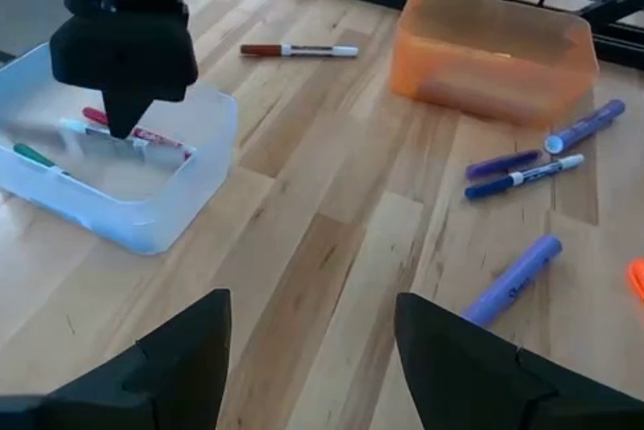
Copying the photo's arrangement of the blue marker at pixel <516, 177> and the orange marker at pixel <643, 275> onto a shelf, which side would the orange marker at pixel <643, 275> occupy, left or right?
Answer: Right.
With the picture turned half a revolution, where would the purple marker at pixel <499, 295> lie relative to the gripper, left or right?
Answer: Left.
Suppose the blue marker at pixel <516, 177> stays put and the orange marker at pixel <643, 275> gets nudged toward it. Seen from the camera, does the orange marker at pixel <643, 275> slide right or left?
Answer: Left.
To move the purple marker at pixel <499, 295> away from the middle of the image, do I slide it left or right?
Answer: Right.
